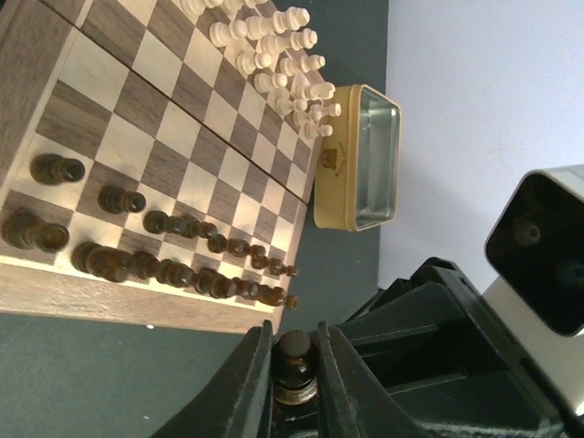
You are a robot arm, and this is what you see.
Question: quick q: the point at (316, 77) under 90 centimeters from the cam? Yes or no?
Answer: yes

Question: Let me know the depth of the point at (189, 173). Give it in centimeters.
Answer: around 25.3 centimeters

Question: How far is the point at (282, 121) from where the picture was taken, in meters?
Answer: around 0.346 meters

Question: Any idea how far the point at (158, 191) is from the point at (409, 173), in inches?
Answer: around 23.2 inches

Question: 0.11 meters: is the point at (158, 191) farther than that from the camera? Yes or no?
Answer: yes

